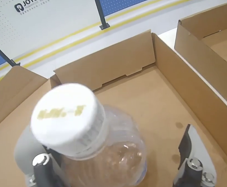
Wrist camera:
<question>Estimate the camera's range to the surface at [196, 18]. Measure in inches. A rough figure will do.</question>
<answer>About 11 inches.</answer>
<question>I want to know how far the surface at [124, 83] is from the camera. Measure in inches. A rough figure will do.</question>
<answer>About 12 inches.</answer>
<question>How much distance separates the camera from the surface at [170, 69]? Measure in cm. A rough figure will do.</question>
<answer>About 26 centimeters.</answer>
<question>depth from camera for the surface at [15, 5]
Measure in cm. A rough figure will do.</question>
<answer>About 167 centimeters.</answer>
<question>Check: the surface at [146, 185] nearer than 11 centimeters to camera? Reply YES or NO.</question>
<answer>NO.</answer>
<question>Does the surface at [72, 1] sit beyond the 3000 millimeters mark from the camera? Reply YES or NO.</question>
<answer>NO.</answer>
